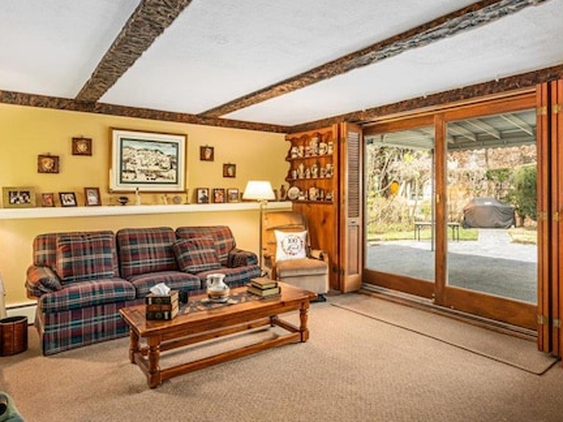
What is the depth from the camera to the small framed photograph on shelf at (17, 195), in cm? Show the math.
Edges: (2, 197), (35, 196)
Physical size parallel to the image plane ≈ 33.6 cm
Size in the image = sqrt((35 - 2)^2 + (197 - 196)^2) = 33 px
Focal length ≈ 400 px
Depth = focal length * physical size / size in the image = 400 * 33.6 / 33 = 407.3 cm
